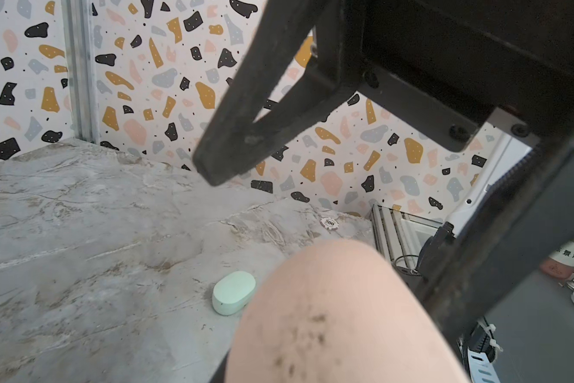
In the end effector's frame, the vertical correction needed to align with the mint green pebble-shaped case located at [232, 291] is 0.204 metres down.
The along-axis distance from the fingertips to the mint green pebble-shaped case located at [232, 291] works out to 0.210 metres.
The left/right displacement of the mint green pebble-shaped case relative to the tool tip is 0.100 metres left.
